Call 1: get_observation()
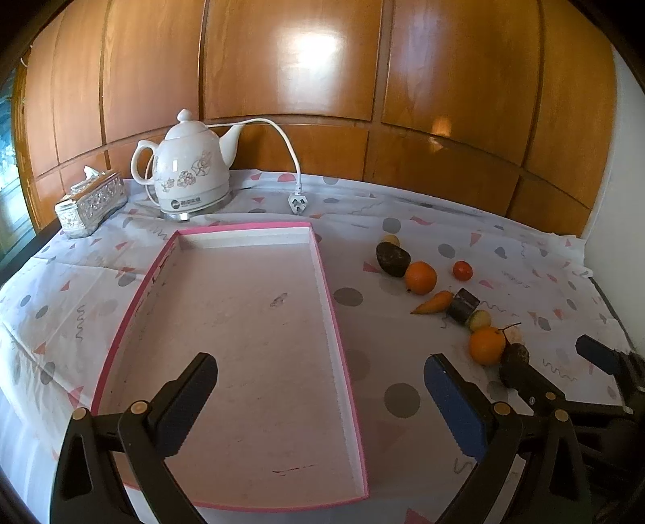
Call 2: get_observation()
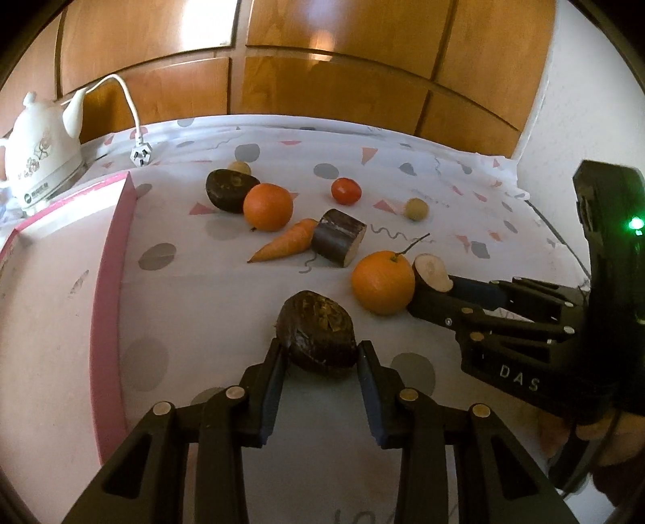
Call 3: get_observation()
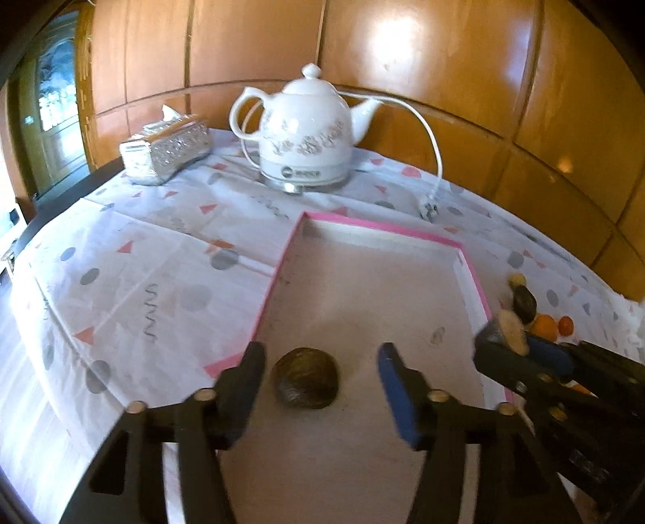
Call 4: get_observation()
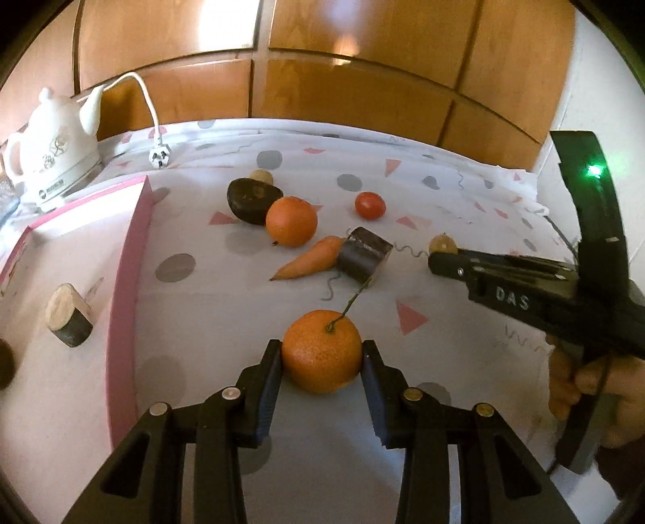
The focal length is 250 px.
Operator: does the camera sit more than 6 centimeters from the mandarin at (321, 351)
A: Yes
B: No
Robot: A
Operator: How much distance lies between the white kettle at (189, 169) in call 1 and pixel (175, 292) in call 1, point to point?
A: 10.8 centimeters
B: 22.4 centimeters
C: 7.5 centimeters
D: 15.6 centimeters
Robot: B
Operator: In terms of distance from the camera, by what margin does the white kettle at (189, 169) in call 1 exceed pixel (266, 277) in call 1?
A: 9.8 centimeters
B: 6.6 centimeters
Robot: B
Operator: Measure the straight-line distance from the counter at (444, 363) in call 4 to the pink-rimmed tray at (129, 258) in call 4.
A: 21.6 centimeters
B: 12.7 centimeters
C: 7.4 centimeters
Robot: A
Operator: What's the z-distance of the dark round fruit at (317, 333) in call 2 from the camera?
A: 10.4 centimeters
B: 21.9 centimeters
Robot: A
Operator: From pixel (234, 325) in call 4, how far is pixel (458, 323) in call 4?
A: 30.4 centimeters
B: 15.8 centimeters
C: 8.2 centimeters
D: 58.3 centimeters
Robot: B
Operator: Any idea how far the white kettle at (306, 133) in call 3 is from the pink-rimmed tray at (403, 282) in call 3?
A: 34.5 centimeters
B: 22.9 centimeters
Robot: B
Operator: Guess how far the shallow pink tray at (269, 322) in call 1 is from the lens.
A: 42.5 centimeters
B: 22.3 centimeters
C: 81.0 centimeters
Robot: B
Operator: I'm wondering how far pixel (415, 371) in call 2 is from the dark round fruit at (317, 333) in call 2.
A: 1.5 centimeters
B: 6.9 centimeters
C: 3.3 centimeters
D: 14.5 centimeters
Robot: B
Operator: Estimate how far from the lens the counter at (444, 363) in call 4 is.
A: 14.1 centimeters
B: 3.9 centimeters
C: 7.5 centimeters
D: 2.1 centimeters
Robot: A
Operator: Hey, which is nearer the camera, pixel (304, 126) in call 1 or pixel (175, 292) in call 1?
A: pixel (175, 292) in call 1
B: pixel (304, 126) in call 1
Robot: A
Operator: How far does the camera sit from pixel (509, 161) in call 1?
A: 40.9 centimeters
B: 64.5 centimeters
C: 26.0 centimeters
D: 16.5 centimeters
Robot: A
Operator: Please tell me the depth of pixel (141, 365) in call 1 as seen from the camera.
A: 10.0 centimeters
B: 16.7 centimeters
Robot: B
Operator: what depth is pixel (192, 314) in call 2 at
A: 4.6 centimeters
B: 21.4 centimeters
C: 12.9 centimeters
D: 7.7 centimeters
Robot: C
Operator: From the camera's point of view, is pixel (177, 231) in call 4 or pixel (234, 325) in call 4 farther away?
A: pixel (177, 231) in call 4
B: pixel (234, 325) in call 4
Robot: A
